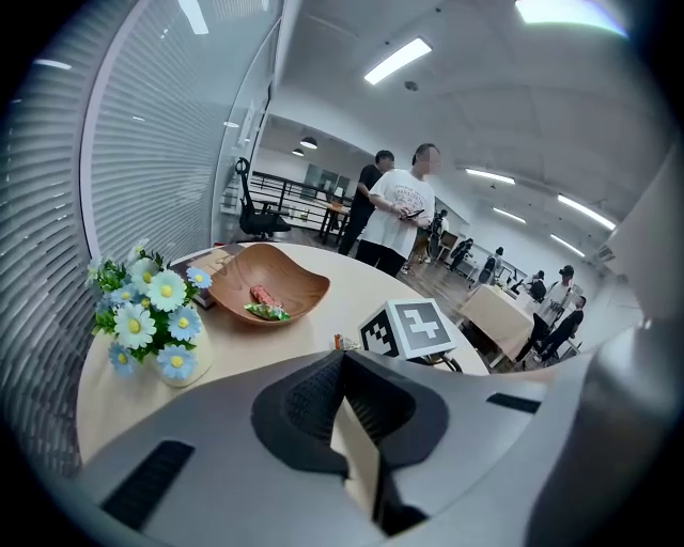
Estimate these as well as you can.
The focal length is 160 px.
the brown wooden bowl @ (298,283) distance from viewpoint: 399 mm
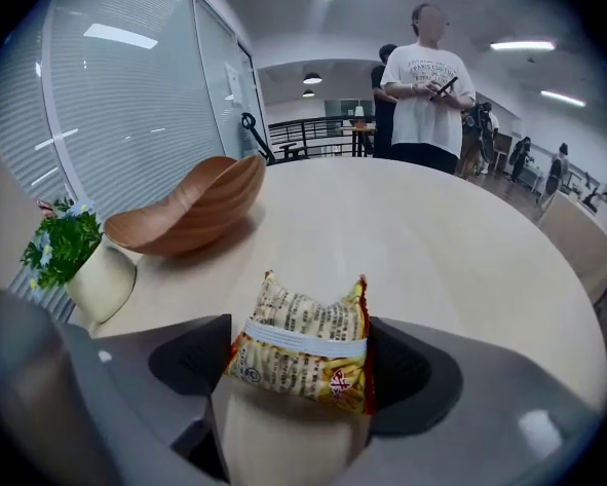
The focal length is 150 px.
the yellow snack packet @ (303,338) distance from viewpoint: 58 mm
